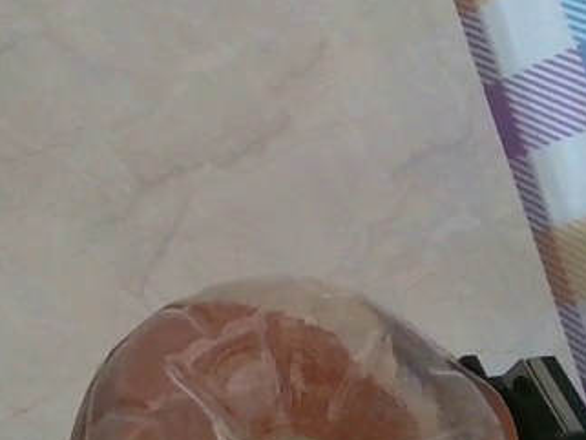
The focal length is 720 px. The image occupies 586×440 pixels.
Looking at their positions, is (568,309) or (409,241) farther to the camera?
(568,309)

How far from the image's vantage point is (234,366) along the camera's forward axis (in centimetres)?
8.5

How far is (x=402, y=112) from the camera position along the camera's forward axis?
2.136ft

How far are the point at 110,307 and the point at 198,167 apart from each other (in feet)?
0.388

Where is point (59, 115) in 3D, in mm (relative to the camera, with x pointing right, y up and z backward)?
(-133, 59, -401)

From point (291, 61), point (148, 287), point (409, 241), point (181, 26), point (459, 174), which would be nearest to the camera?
point (148, 287)

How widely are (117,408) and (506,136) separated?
0.819 meters

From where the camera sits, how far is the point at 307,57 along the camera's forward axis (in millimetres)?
578

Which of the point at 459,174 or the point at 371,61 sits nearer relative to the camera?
the point at 371,61

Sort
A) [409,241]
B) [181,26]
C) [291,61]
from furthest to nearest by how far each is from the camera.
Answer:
[409,241] > [291,61] > [181,26]

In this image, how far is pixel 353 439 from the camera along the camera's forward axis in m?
0.083

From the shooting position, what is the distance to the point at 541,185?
0.826 m

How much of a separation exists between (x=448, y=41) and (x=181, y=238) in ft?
1.410

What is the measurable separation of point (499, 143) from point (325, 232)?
314mm

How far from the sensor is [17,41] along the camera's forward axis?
0.395m

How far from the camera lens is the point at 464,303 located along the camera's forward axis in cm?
63.6

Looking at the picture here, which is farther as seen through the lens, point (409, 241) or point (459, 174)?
point (459, 174)

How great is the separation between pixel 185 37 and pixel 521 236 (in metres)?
0.420

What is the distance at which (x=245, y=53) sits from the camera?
0.527 metres

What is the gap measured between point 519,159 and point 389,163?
285 millimetres

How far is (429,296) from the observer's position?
60.3 cm

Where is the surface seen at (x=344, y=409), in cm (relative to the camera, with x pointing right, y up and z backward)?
(0.6, -2.3, -8.5)

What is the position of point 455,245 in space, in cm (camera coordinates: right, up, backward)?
(14.4, -2.3, -65.2)
